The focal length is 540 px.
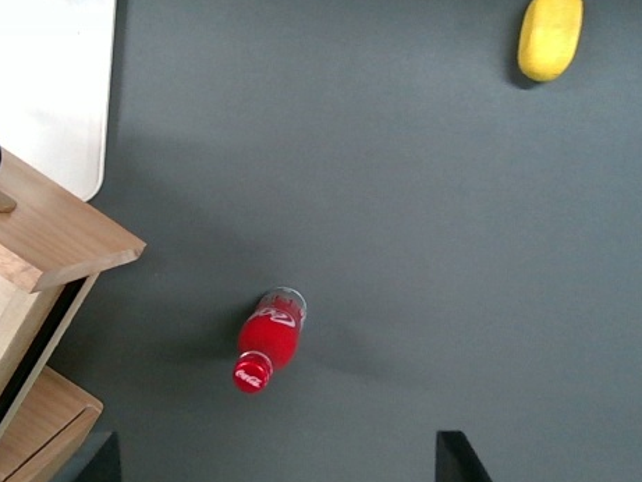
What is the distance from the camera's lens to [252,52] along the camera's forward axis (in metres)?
0.555

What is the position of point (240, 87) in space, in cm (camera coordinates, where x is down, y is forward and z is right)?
(-16.0, 56.1, -8.4)

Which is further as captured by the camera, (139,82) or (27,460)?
(139,82)

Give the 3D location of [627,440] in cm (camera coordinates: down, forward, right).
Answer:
(22.7, 60.5, 34.7)

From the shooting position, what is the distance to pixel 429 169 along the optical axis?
0.566 meters

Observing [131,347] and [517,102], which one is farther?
[131,347]

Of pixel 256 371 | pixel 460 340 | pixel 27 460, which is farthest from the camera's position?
pixel 460 340

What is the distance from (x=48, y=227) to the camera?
326 mm

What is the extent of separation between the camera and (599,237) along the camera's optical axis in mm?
570

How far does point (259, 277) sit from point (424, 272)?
17.9 cm

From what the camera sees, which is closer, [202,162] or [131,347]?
[202,162]

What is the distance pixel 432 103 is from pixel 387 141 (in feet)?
0.191

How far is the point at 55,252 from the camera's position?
0.306m

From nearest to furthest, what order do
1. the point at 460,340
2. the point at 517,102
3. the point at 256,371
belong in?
the point at 256,371 < the point at 517,102 < the point at 460,340

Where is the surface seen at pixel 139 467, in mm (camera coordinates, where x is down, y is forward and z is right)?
(277, 638, -221)

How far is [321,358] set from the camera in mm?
605

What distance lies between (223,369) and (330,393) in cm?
12.6

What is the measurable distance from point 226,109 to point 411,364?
0.344 meters

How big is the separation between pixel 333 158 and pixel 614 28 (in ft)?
0.994

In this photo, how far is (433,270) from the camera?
1.912ft

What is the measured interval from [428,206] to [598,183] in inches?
6.89

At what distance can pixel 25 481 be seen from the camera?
465 mm

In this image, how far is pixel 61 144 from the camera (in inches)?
22.70
